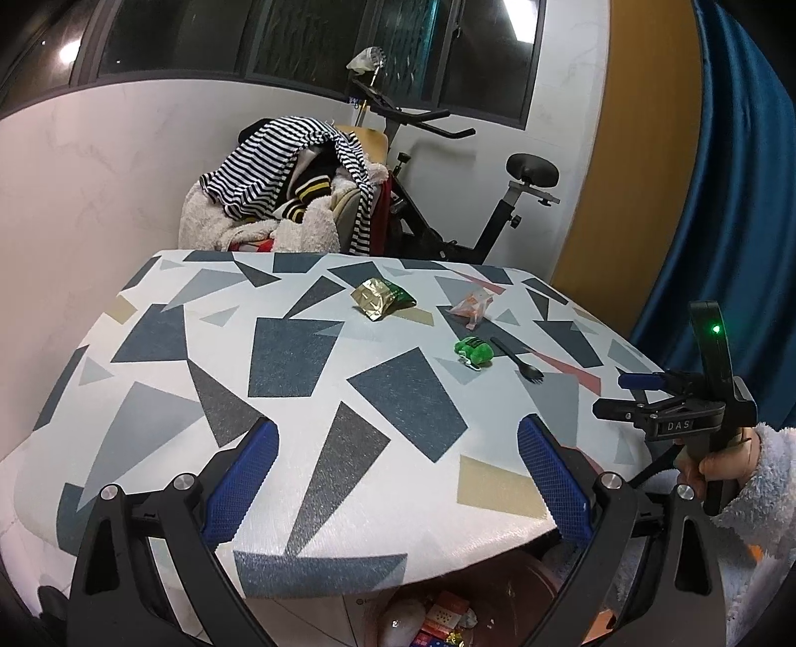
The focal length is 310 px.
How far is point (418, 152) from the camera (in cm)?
132.7
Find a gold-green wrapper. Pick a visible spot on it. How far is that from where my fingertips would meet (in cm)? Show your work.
Where the fingertips would meet: at (395, 411), depth ≈ 13.1 cm
Gold-green wrapper: at (377, 295), depth ≈ 43.2 cm
Ahead = object depth - fingertip depth = 43.2 - 13.1 = 30.1 cm
Right of the fingertips ≈ -2.6 cm
Down from the fingertips ≈ -8.5 cm
Total distance = sqrt(ahead^2 + right^2 + down^2) = sqrt(30.1^2 + (-2.6)^2 + (-8.5)^2) = 31.4 cm
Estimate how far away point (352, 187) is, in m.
0.744
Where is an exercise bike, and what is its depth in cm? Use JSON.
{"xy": [535, 173], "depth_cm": 87.8}
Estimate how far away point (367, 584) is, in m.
0.151
